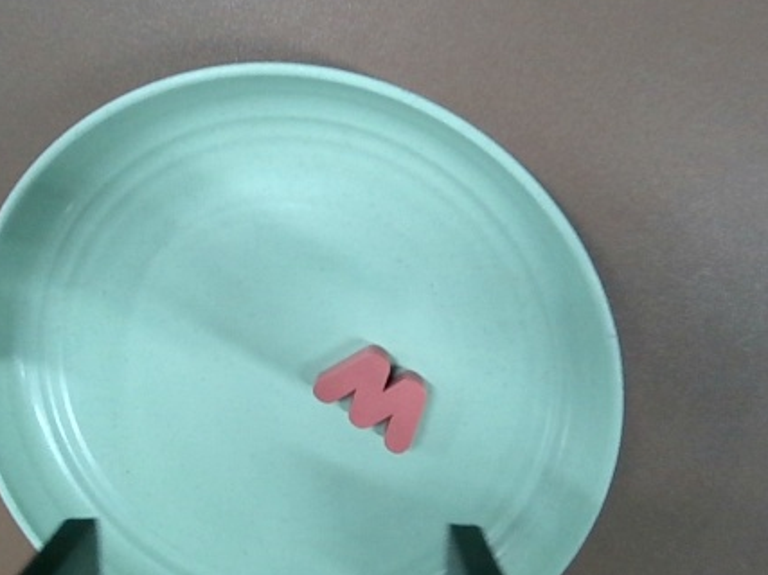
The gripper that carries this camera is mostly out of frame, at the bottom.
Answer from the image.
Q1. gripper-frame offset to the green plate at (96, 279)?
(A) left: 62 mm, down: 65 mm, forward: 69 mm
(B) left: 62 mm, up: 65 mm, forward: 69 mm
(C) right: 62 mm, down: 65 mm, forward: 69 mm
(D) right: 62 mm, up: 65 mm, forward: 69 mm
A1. B

